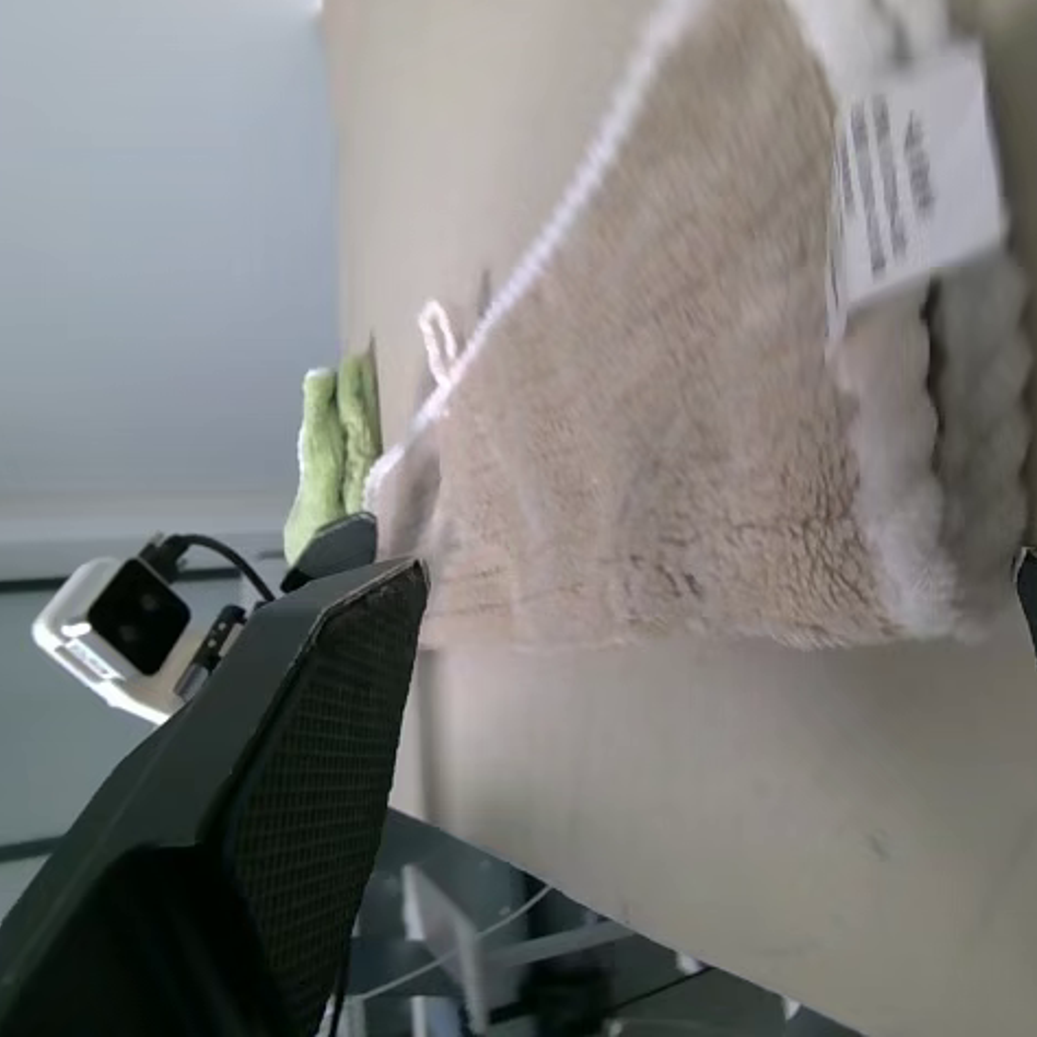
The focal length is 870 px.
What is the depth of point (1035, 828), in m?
0.101
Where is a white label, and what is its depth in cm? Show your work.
Position in the image: (909, 180)
Opposite edges: (831, 200), (996, 176)
Apparent size = sqrt((996 - 831)^2 + (200 - 176)^2) = 167 px
Physical size: about 2.0 cm
Distance = focal length * physical size / apparent size = 870 * 2.0 / 167 = 10.4 cm
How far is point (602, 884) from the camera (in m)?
0.236
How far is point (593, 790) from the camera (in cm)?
23.3
